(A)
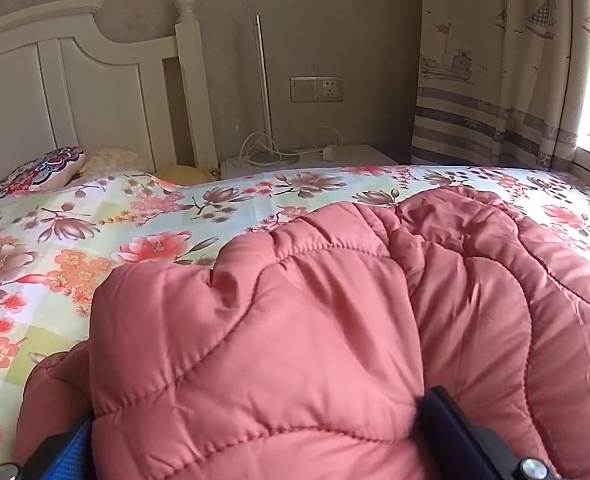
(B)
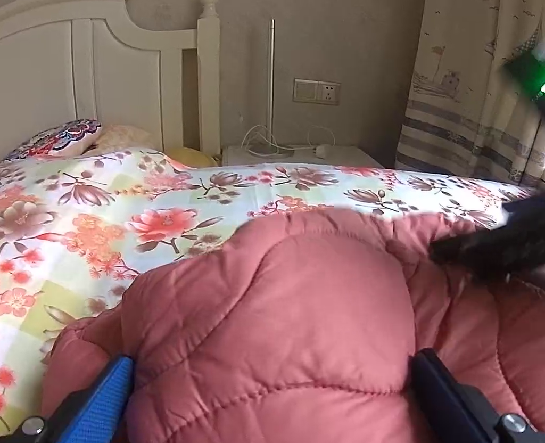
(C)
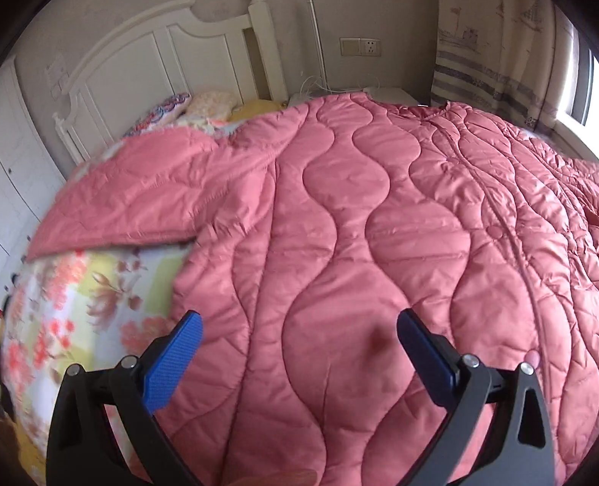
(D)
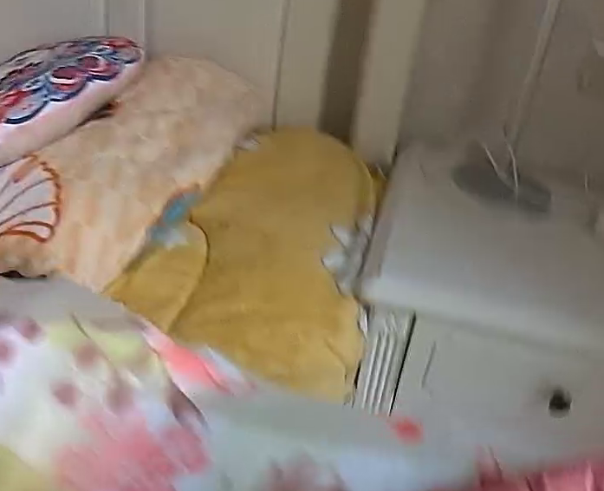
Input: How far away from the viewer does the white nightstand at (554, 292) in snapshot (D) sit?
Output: 57.6 cm
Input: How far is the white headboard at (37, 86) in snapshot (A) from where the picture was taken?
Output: 84.0 cm
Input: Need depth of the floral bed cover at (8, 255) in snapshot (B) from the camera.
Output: 21.1 cm
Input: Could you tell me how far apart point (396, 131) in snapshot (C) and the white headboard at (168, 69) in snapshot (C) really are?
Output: 106.2 cm
